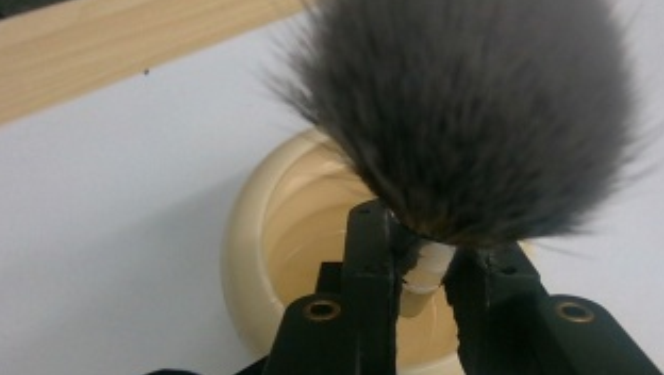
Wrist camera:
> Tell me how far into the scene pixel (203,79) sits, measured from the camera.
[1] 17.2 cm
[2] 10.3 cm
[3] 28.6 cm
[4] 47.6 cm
[3]
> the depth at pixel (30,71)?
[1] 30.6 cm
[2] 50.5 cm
[1]
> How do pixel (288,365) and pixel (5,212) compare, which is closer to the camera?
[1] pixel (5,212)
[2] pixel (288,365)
[2]
